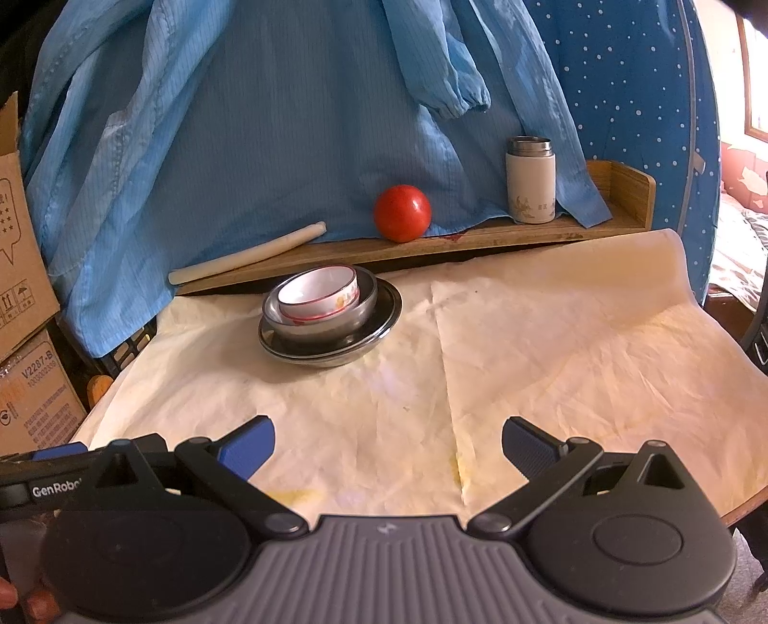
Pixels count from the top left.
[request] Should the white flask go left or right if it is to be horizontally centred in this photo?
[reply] Left
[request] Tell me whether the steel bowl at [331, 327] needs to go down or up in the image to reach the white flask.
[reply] Up
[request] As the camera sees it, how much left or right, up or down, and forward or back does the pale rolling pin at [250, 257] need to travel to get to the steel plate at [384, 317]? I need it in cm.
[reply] Right 17.6 cm, down 8.1 cm and back 8.1 cm
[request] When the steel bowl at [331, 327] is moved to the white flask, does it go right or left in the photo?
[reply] Right
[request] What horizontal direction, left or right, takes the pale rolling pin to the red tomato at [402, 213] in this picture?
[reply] Right
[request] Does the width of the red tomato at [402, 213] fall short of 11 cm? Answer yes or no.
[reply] Yes
